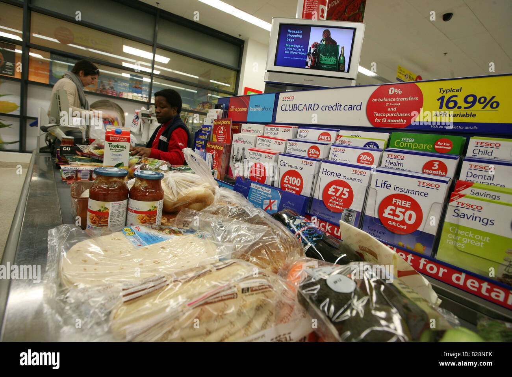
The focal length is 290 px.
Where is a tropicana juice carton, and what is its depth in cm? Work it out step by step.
Location: (117, 148)
Edges: (115, 167), (117, 127)
Size in pixels = sqrt((117 - 115)^2 + (167 - 127)^2) = 40 px
Actual size ≈ 21.0 cm
Depth = focal length * actual size / size in pixels = 290 * 21.0 / 40 = 152.2 cm
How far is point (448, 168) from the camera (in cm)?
108.2
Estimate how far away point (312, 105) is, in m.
1.662
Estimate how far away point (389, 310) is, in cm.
68.5
